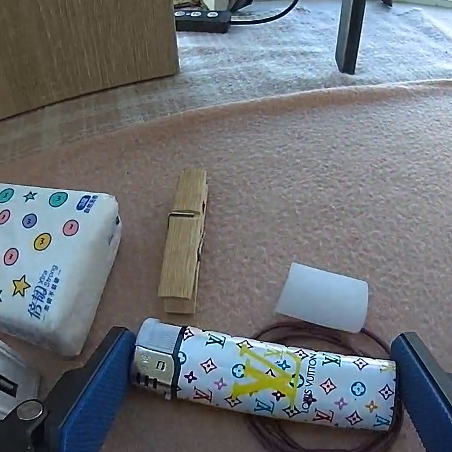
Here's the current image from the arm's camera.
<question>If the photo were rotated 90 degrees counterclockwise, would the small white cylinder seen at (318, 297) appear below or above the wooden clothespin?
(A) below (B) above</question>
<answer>B</answer>
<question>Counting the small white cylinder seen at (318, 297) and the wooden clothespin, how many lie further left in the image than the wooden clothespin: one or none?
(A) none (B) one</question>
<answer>A</answer>
